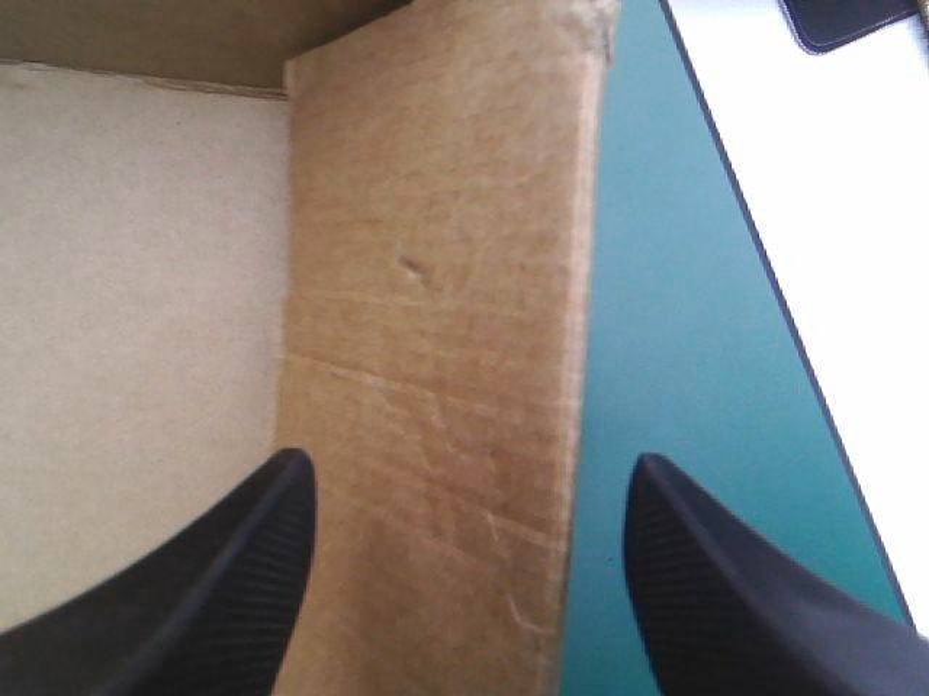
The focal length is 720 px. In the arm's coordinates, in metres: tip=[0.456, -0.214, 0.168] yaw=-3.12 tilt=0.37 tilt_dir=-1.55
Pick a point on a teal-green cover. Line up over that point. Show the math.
Teal-green cover: at (698, 380)
Spot straight below the gripper: (464, 422)
Gap right in the picture ≈ 0.070 m
Gap up in the picture ≈ 0.014 m
Picture right, in the arm's axes = (cos(yaw), sin(yaw)) = (cos(-3.12), sin(-3.12)) = (-1.000, -0.022)
Picture up, in the arm's axes = (-sin(yaw), cos(yaw)) = (0.022, -1.000)
Move = gap right × picture right + gap up × picture up = 0.070 × (-1.000, -0.022) + 0.014 × (0.022, -1.000) = (-0.070, -0.016) m
Goal = tip + move = (0.456, -0.214) + (-0.070, -0.016) = (0.386, -0.230) m
Length of the move = √((-0.070)² + (-0.016)²) = 0.072 m
Already lined up (within 0.02 m)? 0.072 ≥ 0.02, so no
